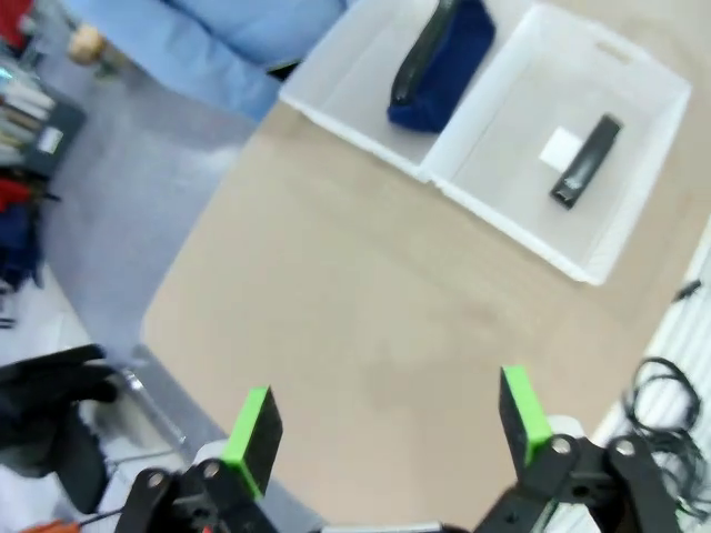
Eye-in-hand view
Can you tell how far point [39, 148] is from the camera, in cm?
193

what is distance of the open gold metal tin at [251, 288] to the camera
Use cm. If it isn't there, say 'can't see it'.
can't see it

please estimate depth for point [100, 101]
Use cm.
211

